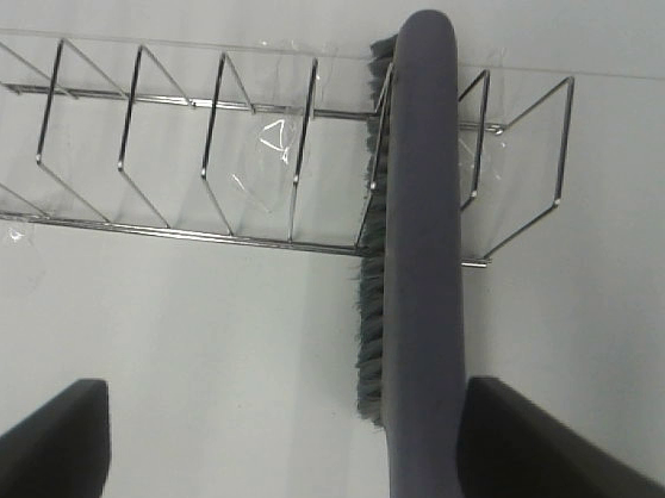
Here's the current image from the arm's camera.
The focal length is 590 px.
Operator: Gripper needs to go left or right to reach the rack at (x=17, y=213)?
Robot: I'd say left.
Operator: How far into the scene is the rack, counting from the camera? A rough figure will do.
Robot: 38 centimetres or so.
